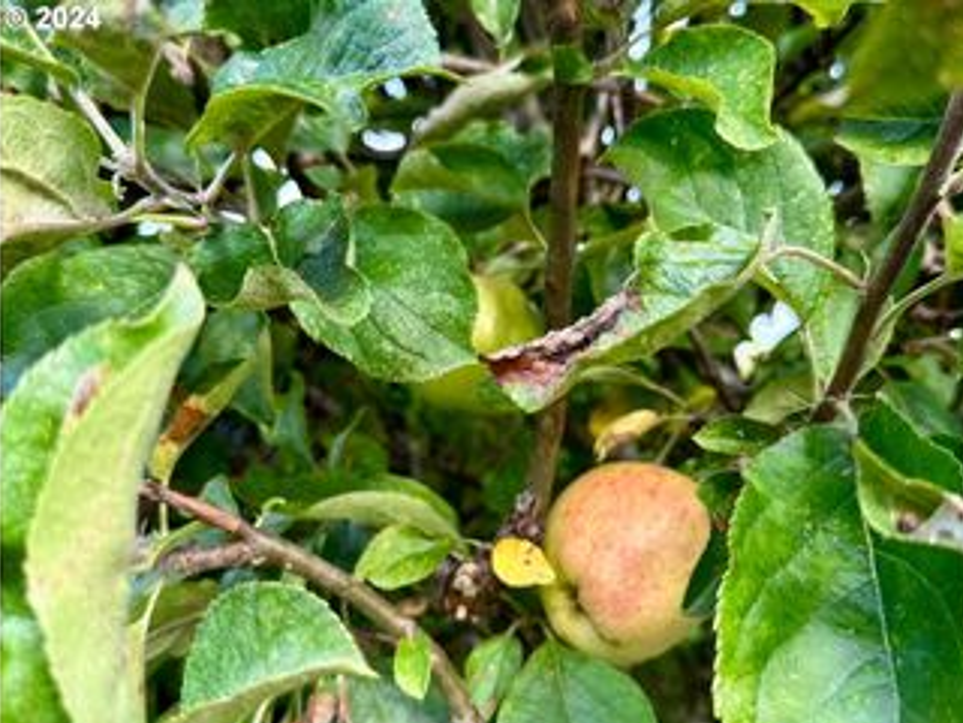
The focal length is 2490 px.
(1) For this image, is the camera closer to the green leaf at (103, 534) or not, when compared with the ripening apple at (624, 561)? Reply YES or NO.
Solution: YES
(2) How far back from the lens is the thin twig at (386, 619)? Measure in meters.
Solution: 0.793 m
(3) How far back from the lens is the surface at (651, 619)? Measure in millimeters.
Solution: 807 mm
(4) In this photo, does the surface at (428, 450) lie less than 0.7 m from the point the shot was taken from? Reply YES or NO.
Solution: NO
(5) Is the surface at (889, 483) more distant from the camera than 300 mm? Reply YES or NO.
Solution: YES
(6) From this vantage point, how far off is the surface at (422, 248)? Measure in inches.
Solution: 29.4 in
